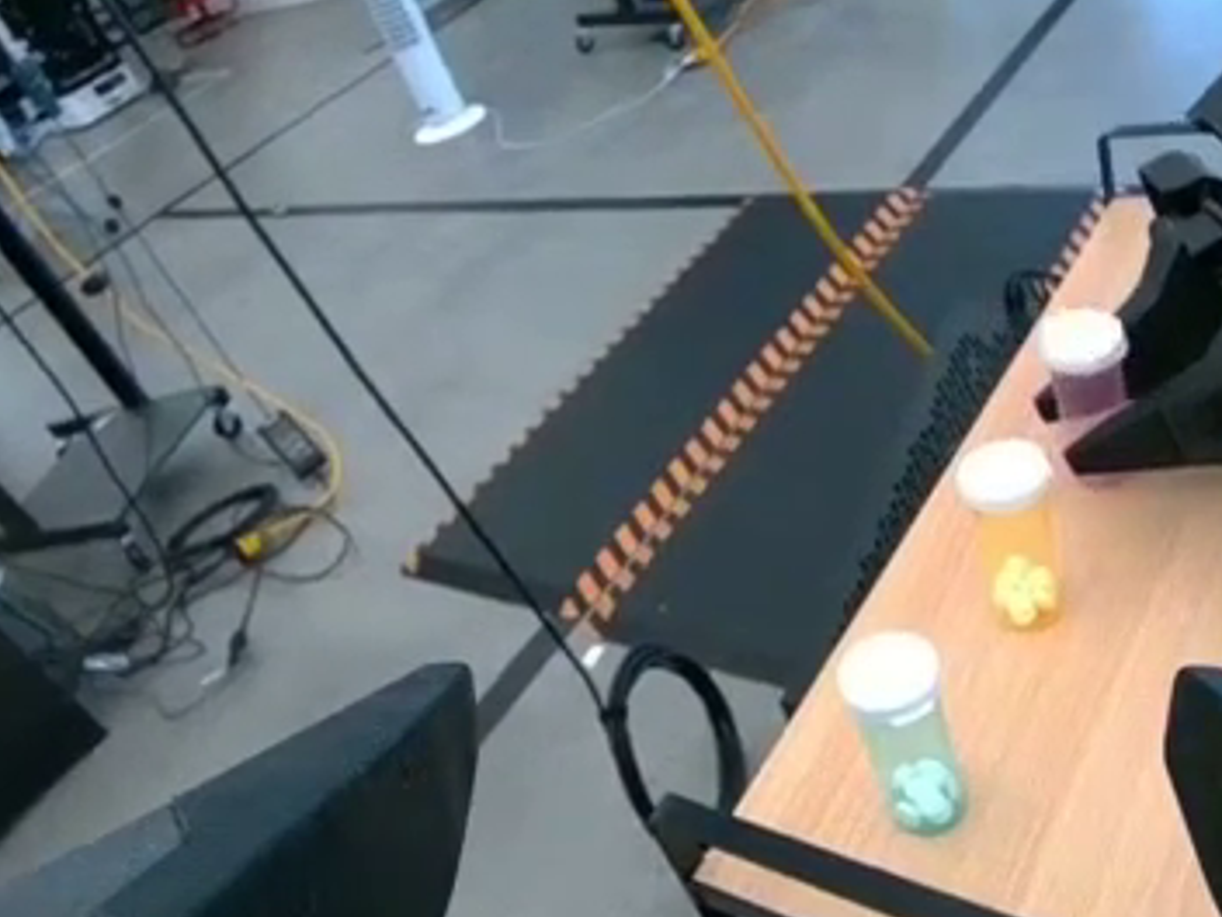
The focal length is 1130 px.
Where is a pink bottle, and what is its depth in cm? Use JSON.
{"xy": [1081, 366], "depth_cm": 36.9}
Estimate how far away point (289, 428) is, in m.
2.778
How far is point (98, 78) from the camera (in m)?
5.843
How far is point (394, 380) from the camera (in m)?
2.926
